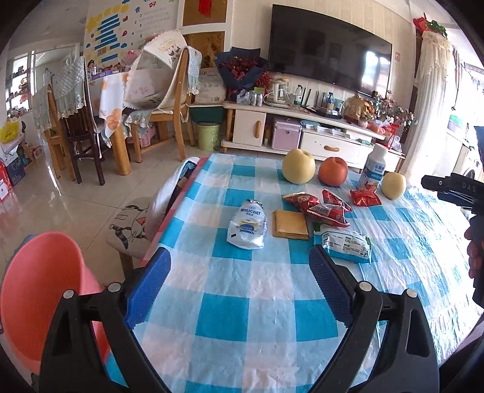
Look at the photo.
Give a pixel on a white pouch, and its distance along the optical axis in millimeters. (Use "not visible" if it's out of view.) column 249, row 225, 276 millimeters
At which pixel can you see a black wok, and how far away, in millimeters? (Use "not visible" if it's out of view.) not visible
